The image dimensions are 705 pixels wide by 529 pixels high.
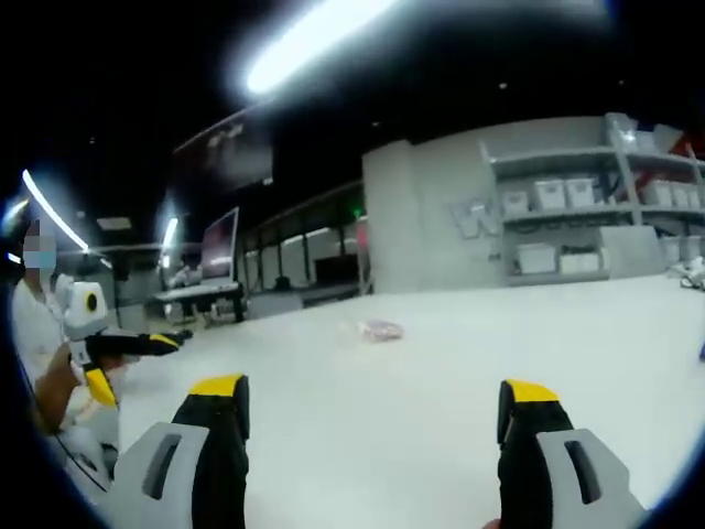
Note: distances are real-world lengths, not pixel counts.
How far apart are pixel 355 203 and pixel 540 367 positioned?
3911 millimetres

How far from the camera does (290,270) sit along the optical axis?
15.327 ft

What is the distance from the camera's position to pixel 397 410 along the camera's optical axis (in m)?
0.193

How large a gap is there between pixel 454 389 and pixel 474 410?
0.046 metres

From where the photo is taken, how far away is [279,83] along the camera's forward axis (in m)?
1.587

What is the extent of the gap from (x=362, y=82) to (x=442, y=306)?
237.2 cm

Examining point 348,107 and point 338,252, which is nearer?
point 348,107

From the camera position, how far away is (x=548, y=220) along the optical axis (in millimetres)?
1948

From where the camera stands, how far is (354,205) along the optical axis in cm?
388.0

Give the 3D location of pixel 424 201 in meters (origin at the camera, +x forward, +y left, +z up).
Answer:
(2.830, -0.719, 0.930)

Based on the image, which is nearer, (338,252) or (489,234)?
(489,234)

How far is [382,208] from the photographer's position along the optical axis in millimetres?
2897

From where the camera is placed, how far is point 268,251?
4984 millimetres

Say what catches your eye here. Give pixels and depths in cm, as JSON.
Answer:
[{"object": "broad white table", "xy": [441, 364], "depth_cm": 29.0}]

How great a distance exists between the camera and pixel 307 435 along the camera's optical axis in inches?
6.23

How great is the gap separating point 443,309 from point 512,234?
2.168 metres

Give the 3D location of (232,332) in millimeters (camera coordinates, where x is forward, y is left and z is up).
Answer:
(554, 376, -163)
